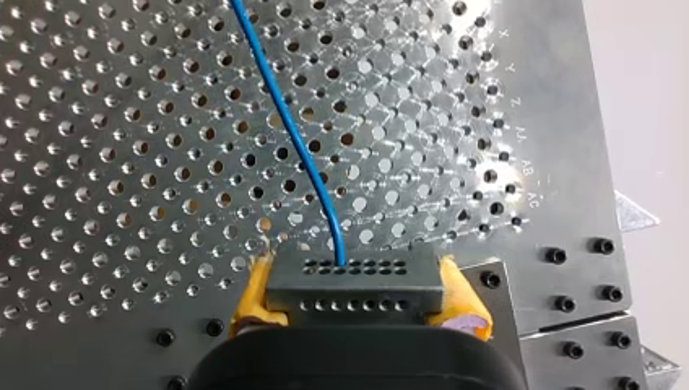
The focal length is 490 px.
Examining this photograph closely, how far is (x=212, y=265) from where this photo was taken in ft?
0.973

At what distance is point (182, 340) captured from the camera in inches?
11.80

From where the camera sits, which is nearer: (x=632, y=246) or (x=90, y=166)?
(x=90, y=166)

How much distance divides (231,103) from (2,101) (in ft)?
0.438

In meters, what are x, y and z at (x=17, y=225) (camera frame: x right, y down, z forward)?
(-0.196, 0.010, 0.292)

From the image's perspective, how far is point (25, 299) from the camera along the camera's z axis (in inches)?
11.66

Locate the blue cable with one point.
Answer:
[293,132]

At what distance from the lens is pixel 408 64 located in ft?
0.944

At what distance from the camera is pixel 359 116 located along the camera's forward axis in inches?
11.50

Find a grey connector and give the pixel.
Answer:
[358,281]

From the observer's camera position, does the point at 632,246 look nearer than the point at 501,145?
No

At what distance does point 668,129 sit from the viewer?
32.9 cm

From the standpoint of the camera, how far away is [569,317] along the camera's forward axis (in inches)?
11.89

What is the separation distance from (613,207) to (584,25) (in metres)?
0.109

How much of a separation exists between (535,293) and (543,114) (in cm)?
10.8

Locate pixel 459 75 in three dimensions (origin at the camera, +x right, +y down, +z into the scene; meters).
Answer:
(0.066, -0.079, 0.289)

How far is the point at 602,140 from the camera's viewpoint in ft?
0.964

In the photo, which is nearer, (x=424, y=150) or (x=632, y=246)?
(x=424, y=150)

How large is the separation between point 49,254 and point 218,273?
10.3 cm
